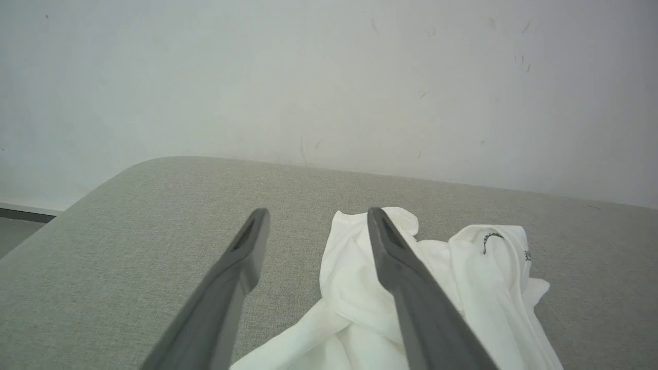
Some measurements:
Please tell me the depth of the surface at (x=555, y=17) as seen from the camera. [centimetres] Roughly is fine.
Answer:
41 cm
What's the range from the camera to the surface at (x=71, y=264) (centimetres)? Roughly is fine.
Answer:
23 cm
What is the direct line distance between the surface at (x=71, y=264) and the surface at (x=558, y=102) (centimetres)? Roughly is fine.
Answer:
79 cm
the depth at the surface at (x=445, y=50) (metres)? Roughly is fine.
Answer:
0.46 m
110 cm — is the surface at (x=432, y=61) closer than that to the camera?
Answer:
yes
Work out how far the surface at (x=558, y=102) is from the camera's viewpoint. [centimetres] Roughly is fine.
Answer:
49 cm
